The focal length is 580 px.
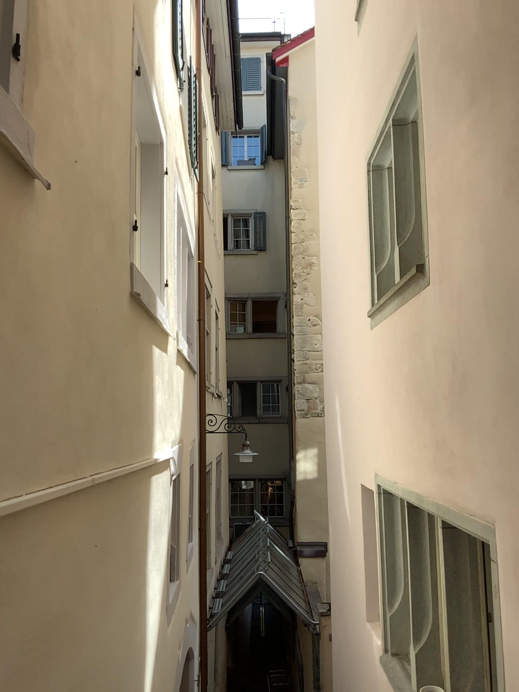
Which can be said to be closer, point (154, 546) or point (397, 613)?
point (154, 546)

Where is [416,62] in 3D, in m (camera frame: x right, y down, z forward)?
(0.88, -1.59, 3.24)

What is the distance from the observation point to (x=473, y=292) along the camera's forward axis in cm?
249

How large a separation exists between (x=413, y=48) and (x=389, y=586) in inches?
152

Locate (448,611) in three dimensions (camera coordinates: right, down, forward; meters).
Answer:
(0.99, 1.40, 3.03)

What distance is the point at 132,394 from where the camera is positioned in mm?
3090

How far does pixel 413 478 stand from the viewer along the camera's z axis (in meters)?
3.47

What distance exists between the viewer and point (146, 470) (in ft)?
11.1

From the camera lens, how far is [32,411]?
169 cm

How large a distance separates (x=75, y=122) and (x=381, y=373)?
9.63ft

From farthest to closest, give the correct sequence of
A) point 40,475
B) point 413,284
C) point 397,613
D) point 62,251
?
point 397,613 → point 413,284 → point 62,251 → point 40,475

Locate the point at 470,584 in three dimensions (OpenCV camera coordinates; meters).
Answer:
(0.94, 1.07, 2.57)

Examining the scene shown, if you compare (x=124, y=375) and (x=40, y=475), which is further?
(x=124, y=375)

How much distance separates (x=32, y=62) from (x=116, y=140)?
38.0 inches

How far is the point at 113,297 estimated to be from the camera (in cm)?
266

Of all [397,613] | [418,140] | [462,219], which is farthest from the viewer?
[397,613]

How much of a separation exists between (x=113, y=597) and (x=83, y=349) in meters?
1.20

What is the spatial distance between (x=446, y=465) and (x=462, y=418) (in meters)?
0.35

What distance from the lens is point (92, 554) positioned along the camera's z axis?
2262mm

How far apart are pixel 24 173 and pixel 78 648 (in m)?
1.64

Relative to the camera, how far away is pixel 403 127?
384cm

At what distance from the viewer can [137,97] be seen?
4.25 meters

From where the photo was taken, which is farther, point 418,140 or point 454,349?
point 418,140
